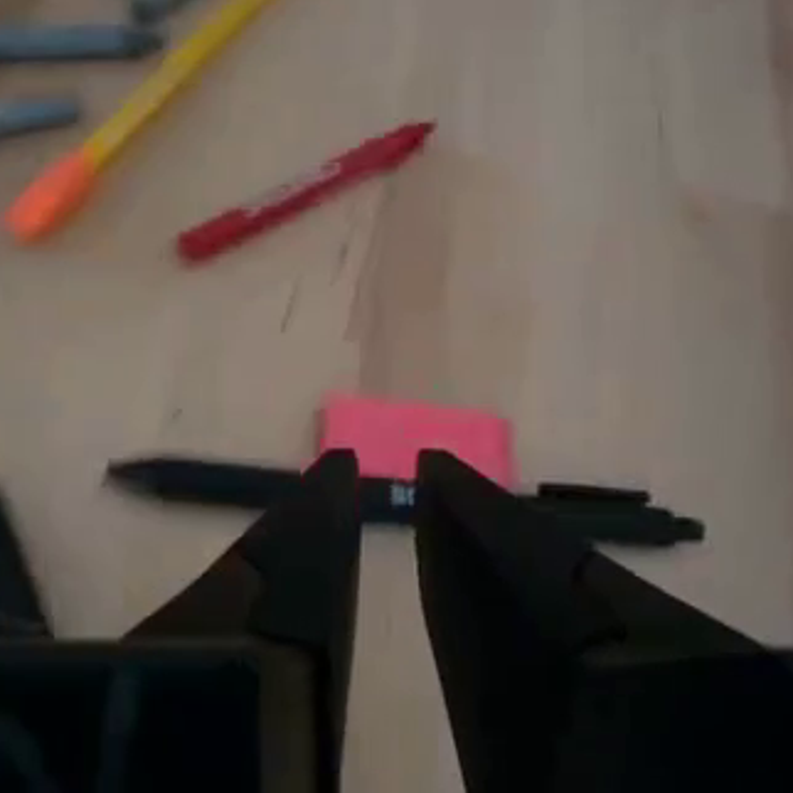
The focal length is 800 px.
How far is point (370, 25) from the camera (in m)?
0.26
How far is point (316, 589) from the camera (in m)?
0.07
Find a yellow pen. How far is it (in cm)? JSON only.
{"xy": [50, 200], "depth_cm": 19.5}
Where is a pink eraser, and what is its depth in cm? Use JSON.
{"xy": [387, 432], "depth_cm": 19.2}
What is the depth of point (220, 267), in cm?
20.7
